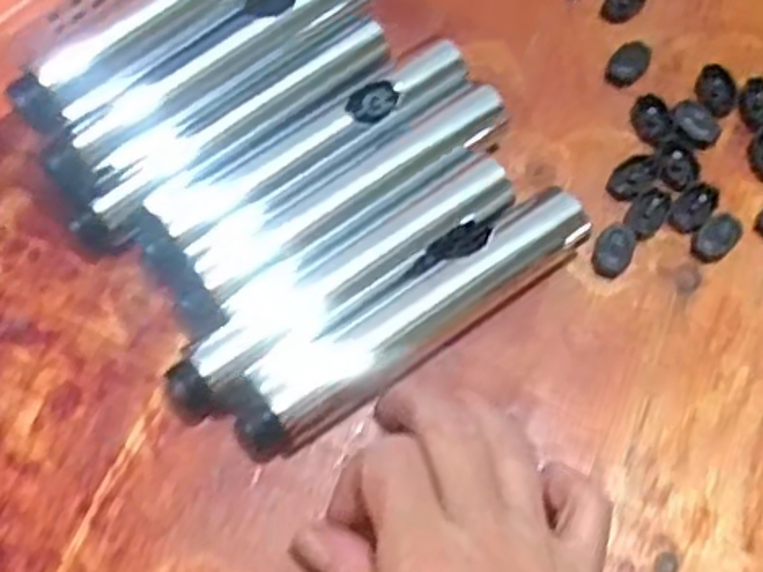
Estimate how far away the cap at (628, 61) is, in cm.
40.8
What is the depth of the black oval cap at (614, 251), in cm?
37.0
